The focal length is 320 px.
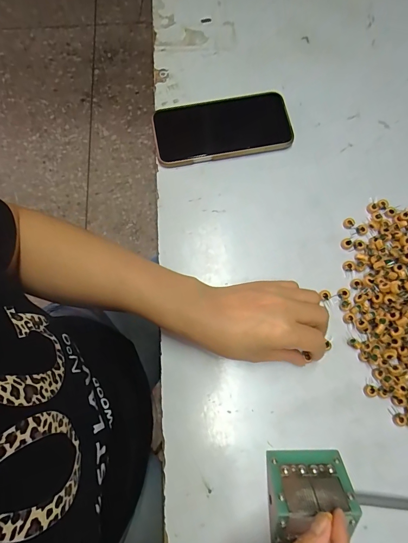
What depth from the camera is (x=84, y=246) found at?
30.7 cm

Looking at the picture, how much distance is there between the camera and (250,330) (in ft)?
0.880

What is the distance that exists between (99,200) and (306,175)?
0.978 metres

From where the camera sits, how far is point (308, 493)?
0.273 metres

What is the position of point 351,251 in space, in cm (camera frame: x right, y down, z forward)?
(16.3, -2.3, 35.9)

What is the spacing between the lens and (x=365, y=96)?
0.420m

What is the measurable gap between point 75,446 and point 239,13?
21.87 inches

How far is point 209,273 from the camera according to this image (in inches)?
13.78

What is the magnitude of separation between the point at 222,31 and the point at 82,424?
0.501 m

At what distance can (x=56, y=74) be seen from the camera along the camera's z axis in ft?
4.660

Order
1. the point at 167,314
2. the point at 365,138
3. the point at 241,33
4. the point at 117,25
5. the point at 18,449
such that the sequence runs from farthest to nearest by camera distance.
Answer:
the point at 117,25, the point at 241,33, the point at 365,138, the point at 167,314, the point at 18,449

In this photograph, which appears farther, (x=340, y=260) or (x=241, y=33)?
(x=241, y=33)

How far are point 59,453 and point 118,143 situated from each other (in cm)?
127.6

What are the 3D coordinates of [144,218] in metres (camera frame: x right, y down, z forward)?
(-0.221, -0.195, 1.199)

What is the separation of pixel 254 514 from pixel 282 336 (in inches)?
6.65

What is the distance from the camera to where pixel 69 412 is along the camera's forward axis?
219mm

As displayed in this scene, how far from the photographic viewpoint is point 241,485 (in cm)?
30.0

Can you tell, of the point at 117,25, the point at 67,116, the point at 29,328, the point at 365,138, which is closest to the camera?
the point at 29,328

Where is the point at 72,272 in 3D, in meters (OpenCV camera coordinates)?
(-0.121, 0.001, 0.299)

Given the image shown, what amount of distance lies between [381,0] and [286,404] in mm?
567

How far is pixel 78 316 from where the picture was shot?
1.629ft

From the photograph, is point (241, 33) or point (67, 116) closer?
point (241, 33)
